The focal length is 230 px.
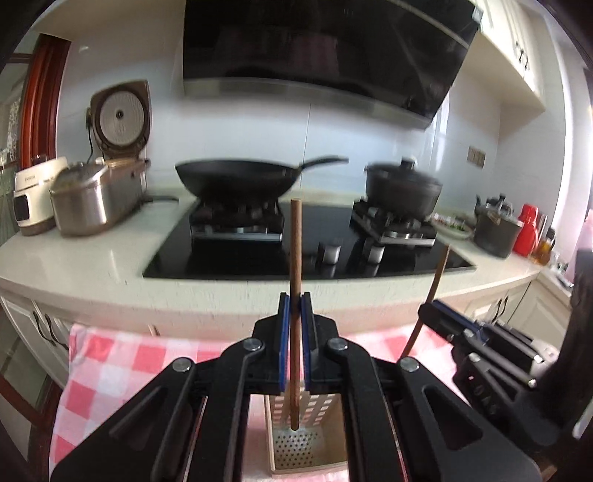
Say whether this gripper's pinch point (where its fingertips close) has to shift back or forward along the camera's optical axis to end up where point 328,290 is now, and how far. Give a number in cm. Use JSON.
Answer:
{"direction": "forward", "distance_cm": 24.7}

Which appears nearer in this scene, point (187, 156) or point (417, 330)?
point (417, 330)

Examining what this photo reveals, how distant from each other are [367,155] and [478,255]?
567mm

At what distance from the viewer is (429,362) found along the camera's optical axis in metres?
0.339

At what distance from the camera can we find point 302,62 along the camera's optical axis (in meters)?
0.516

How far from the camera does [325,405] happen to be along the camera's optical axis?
0.196 m

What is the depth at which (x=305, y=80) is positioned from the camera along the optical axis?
570mm

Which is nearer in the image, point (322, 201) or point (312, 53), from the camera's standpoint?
point (312, 53)

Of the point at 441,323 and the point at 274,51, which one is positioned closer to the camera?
the point at 441,323

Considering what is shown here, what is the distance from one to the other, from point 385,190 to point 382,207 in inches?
2.04

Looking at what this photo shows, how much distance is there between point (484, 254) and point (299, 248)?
833 mm

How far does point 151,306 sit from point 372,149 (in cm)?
88.8

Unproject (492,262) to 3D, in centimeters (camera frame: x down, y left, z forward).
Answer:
(6.3, -66.0, 55.7)

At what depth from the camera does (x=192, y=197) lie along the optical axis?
2.438 ft

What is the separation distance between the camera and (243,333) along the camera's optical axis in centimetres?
32.4

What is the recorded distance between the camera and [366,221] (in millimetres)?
636

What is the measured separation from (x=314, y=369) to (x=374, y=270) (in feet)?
1.325

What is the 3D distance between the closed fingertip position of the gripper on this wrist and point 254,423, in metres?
0.237

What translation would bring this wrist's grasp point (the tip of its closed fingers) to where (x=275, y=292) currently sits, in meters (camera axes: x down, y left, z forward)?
(0.042, 0.032, 0.226)

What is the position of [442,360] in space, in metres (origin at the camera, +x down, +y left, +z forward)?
(0.230, -0.290, 0.340)

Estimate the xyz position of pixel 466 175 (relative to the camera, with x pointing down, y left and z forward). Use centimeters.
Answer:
(-37.5, -93.7, 95.5)

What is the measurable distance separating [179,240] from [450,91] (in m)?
1.274

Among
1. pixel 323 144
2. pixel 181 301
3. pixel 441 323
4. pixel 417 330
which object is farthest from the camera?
pixel 323 144

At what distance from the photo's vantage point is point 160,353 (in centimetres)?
30.4

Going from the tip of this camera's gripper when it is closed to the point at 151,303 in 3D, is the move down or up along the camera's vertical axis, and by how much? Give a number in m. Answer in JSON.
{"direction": "down", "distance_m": 0.055}

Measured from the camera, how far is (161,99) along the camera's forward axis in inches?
23.36

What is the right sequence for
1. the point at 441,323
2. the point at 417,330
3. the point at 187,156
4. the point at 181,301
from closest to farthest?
the point at 441,323 < the point at 417,330 < the point at 181,301 < the point at 187,156
